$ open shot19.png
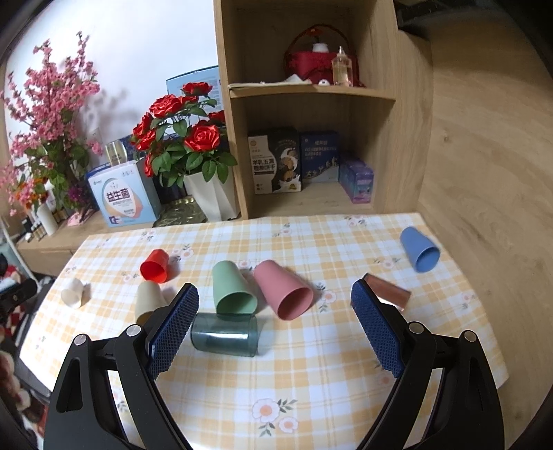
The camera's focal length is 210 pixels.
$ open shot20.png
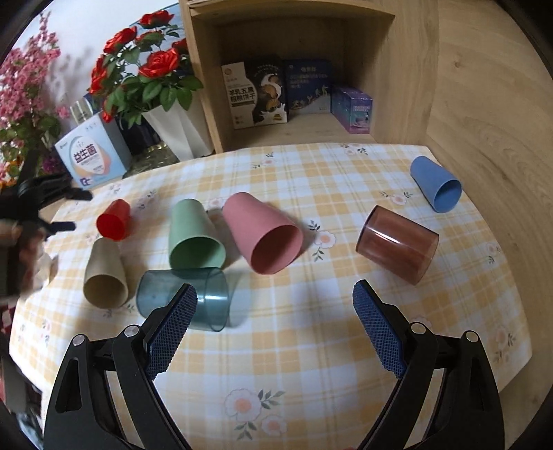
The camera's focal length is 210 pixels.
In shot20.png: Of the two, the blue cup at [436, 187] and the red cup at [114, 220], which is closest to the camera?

the blue cup

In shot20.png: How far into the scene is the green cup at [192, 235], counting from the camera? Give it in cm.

22.5 cm

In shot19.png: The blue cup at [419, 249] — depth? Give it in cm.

37.7 cm

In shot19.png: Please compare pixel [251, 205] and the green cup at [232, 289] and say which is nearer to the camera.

the green cup at [232, 289]

